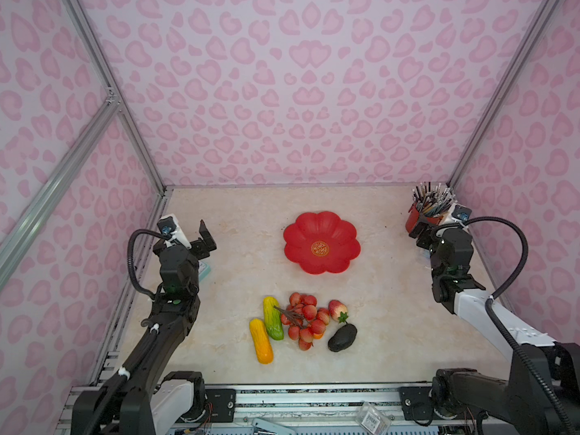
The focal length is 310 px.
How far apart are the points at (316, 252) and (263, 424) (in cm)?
50.9
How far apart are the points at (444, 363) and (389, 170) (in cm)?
70.0
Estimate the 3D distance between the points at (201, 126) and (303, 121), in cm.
35.6
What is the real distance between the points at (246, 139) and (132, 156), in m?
0.407
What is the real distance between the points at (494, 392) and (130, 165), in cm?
115.7
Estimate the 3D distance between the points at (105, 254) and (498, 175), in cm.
128.6
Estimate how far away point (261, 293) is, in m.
0.944
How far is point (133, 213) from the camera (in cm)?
109.2
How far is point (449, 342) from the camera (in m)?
0.848
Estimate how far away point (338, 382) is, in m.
0.784
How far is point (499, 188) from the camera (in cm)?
101.4
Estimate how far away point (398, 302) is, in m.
0.929
